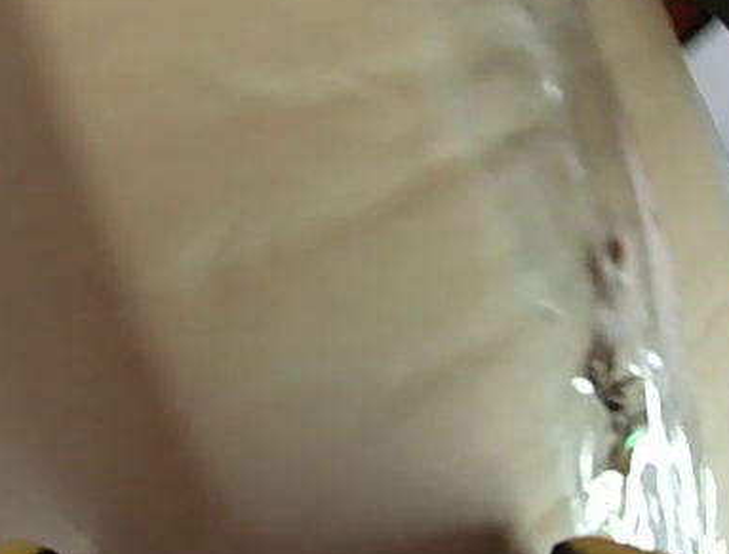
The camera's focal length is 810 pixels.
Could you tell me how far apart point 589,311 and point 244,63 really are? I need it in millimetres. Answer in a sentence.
As the crow flies, point 589,311 to point 244,63 is 61 millimeters.
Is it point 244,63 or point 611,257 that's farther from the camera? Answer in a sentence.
Checking point 244,63 against point 611,257, the farther from the camera turns out to be point 611,257.
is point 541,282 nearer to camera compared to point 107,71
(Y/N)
N
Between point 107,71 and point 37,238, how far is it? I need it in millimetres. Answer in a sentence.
The real-world distance between point 37,238 and point 107,71 is approximately 23 millimeters.
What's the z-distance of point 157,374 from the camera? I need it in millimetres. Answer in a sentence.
Along the camera's viewing axis, point 157,374 is 77 millimeters out.
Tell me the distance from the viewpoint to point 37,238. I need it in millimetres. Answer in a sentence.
The depth of point 37,238 is 86 millimeters.
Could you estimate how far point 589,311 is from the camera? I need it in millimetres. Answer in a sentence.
The estimated depth of point 589,311 from the camera is 114 millimeters.
